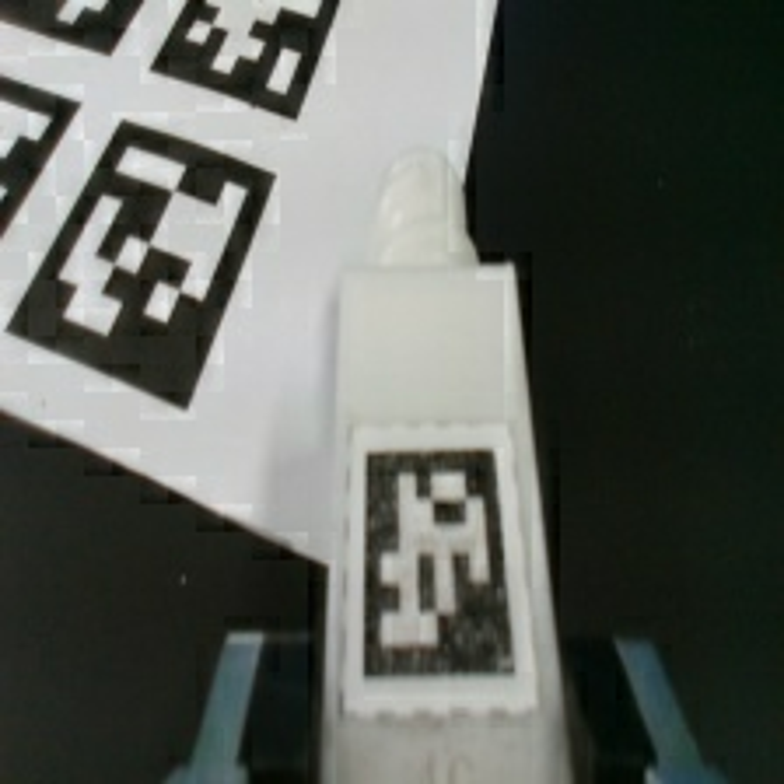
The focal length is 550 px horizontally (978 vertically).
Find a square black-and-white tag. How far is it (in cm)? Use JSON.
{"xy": [138, 285], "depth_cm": 13.6}
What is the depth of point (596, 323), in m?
0.133
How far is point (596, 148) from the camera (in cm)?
15.7
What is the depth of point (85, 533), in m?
0.112
